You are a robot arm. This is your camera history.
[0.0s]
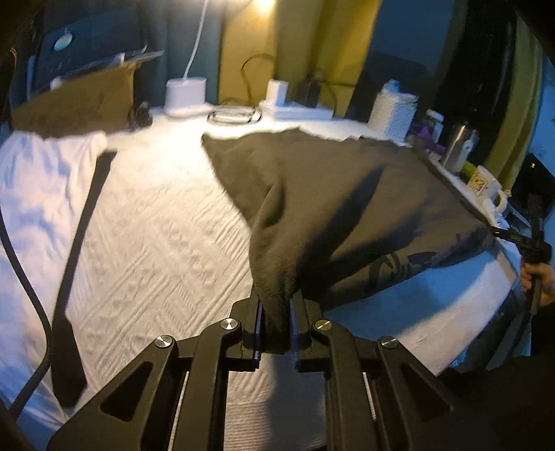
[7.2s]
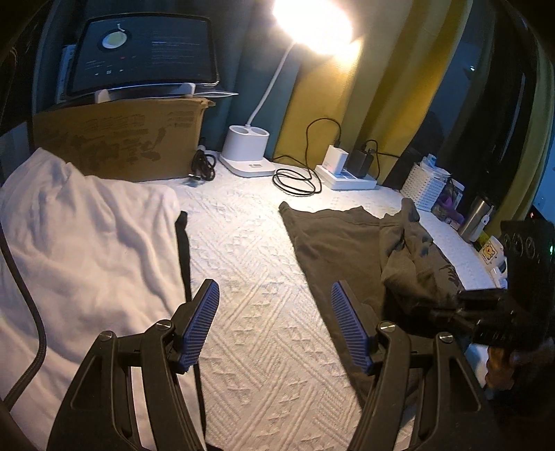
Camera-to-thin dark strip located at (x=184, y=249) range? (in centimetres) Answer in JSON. {"result_cm": 20.7}
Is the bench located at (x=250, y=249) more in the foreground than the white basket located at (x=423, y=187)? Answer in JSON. {"result": true}
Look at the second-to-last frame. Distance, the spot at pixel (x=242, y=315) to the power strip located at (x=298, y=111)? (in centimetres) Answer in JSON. {"result_cm": 47.1}
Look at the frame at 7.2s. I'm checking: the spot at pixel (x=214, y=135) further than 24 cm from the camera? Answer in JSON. {"result": true}
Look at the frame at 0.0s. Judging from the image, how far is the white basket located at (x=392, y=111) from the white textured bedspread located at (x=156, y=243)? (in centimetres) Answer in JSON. {"result_cm": 59.7}
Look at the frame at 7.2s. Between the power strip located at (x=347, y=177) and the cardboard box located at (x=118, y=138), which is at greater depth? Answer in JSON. {"result": "power strip"}
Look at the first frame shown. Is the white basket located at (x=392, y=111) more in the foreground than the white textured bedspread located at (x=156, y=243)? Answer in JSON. {"result": false}
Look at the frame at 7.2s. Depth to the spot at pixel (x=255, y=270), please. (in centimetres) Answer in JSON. {"result_cm": 22.4}
